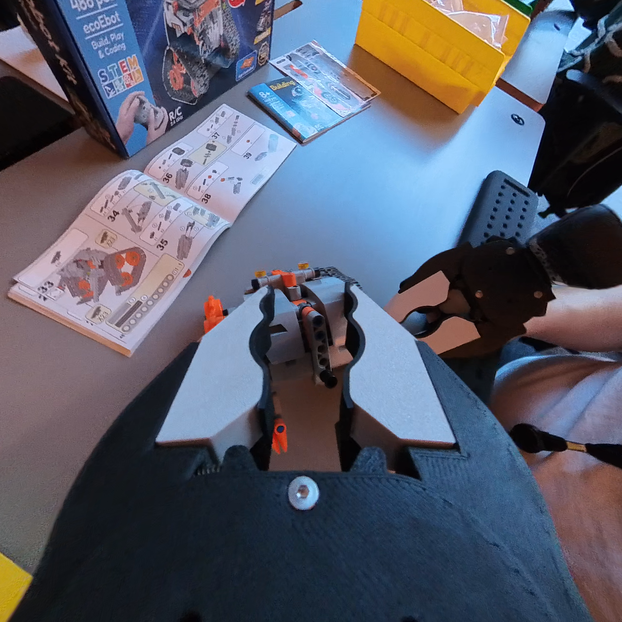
Roughly how far is the point at (x=82, y=185) from the point at (x=67, y=433) in the actual scene? Reply in plain English.
Straight-line distance, the point at (x=82, y=185) to the point at (x=67, y=433): 26.6 cm.

Which is the far one, the point at (x=261, y=580) or the point at (x=4, y=2)? Use a full sentence.
Seen from the camera, of the point at (x=261, y=580) and the point at (x=4, y=2) the further one is the point at (x=4, y=2).

How far off is the point at (x=67, y=433) from whoever took this picture? Use a full sentence.
The camera sees the point at (x=67, y=433) at a depth of 21.9 cm.

Distance between the point at (x=4, y=2) and the point at (x=57, y=346) please
Use a full sentence.
Between the point at (x=4, y=2) and the point at (x=57, y=346), the distance is 217.2 cm.

Between the point at (x=261, y=580) and the point at (x=197, y=135), what's the distance? Use a full sentence.
The actual distance between the point at (x=261, y=580) and the point at (x=197, y=135) is close to 45.1 cm.

Compare the point at (x=82, y=185) with the point at (x=57, y=346): which one is closer to the camera? Use a full sentence.
Of the point at (x=82, y=185) and the point at (x=57, y=346), nearest the camera position is the point at (x=57, y=346).

